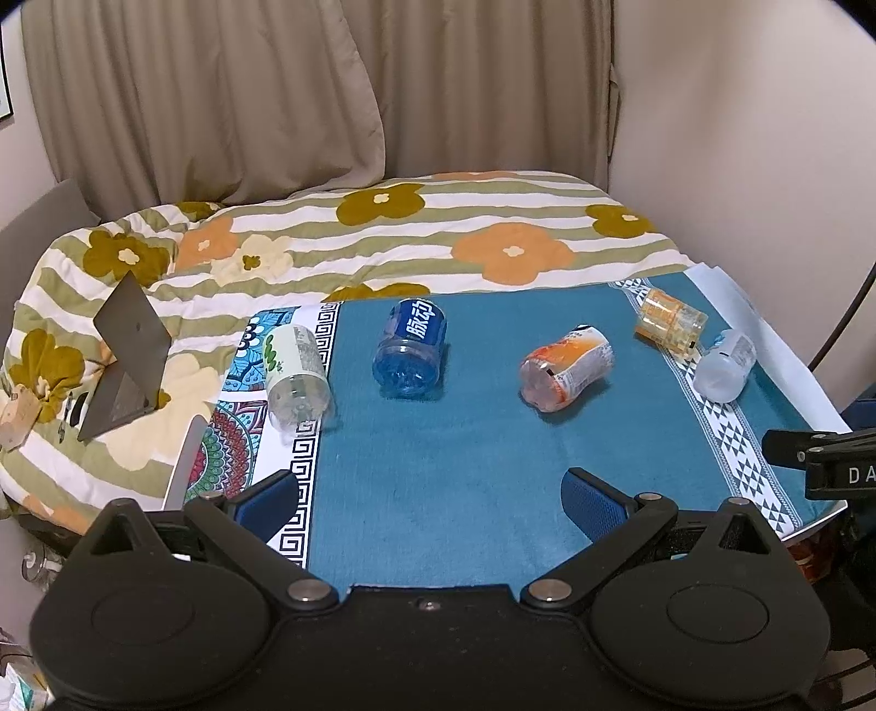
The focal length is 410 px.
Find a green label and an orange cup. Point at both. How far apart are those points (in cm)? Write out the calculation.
Green label: at (296, 367), depth ≈ 36.1 cm
Orange cup: at (567, 367), depth ≈ 34.6 cm
Offset across the image ≈ 24.3 cm
Depth offset = 36.1 − 34.6 = 1.5 cm
Distance = √(offset across the image² + depth offset²) = √(24.3² + 1.5²) = 24.3 cm
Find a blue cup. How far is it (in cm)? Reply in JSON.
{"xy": [411, 348], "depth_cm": 37.2}
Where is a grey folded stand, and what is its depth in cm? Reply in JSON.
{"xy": [129, 356], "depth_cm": 61.4}
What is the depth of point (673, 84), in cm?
75.8
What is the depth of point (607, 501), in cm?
10.8
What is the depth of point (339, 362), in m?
0.447
